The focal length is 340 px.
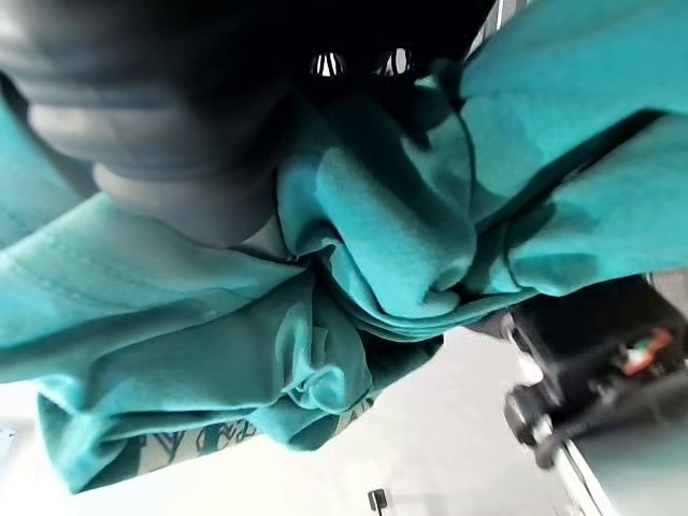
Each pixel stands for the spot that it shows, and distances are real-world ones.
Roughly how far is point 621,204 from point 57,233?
0.14m

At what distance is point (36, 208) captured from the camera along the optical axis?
7.6 centimetres

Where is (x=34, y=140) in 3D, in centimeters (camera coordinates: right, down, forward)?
(-6.1, -2.8, 7.0)

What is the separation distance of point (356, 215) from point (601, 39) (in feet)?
0.18

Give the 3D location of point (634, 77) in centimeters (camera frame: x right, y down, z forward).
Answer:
(6.2, -3.9, 6.7)

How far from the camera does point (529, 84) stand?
0.07 m

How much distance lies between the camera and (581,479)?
210 mm

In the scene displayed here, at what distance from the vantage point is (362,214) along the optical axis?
0.07 metres

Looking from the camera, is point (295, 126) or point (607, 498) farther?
point (607, 498)

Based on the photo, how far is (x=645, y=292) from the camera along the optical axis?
178 millimetres

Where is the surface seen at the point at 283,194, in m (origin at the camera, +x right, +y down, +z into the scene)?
(-0.009, -0.017, 0.072)

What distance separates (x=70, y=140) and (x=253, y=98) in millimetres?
39

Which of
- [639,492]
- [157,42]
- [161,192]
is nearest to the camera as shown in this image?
[157,42]

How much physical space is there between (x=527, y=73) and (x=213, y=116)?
0.06 meters

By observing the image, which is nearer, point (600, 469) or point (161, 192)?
point (161, 192)

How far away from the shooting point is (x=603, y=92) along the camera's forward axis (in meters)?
0.07

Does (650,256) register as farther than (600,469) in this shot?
No

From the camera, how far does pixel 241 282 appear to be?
82 millimetres

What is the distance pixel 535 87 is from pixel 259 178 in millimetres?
61

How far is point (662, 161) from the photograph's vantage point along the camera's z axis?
0.263 feet

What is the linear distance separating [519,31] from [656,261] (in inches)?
2.76

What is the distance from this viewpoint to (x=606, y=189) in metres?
0.09

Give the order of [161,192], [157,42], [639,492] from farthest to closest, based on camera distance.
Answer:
1. [639,492]
2. [161,192]
3. [157,42]
